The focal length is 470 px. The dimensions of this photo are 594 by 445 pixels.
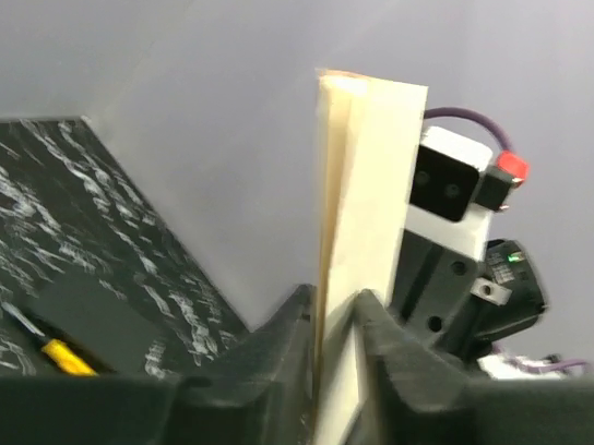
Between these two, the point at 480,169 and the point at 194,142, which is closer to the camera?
the point at 480,169

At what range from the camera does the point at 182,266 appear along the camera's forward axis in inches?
34.34

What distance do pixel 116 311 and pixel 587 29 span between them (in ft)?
2.497

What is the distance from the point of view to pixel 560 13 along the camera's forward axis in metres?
0.635

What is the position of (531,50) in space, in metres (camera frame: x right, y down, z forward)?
(0.339, -0.249, 0.658)

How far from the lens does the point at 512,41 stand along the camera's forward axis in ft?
2.179

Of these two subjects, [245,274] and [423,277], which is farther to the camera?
[245,274]

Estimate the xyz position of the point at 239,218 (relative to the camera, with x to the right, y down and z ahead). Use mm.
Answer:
(-105, -7, 902)

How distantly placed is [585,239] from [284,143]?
0.525m

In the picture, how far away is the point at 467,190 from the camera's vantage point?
247 mm

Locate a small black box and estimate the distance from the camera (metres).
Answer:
(95, 314), 0.634 metres

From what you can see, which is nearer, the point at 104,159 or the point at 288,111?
the point at 288,111

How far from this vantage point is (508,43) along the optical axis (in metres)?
0.667

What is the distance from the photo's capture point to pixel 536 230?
72.5cm

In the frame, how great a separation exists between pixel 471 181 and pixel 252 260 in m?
0.698

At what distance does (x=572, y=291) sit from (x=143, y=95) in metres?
0.837

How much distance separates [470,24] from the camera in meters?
0.680

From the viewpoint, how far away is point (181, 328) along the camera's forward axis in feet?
2.532
